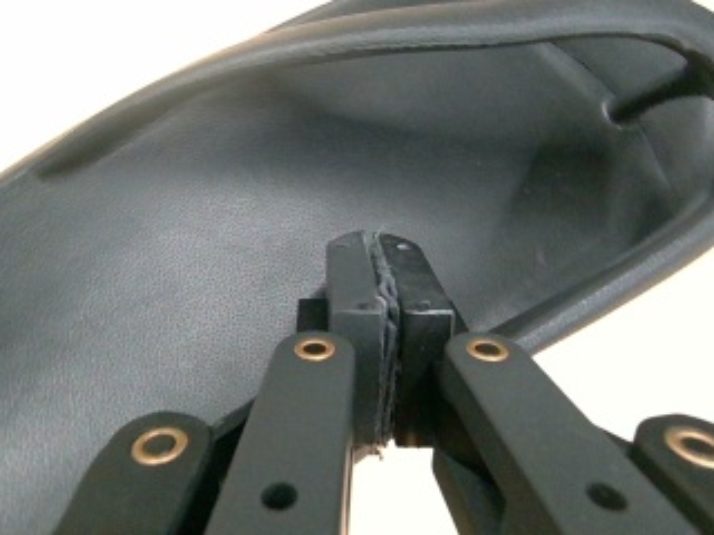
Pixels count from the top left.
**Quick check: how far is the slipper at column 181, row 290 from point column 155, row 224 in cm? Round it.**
About 2 centimeters

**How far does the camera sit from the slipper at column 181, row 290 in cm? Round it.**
About 14 centimeters

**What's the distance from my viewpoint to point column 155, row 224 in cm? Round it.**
About 14 centimeters

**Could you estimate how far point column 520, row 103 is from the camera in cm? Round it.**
About 18 centimeters

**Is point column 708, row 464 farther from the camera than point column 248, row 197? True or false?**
False

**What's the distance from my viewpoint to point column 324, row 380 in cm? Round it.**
About 7 centimeters

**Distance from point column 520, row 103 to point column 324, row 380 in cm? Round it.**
About 15 centimeters

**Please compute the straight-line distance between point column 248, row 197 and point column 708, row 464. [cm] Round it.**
About 13 centimeters

